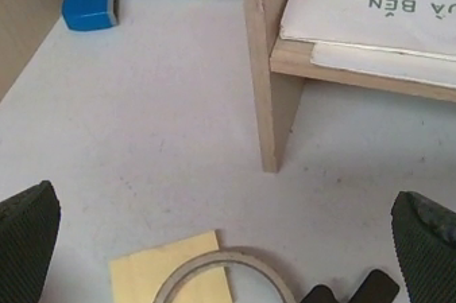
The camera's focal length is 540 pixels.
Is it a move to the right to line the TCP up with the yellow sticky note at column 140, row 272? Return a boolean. False
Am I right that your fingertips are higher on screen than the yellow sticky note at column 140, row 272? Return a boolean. True.
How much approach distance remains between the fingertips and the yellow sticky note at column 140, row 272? 77 mm.
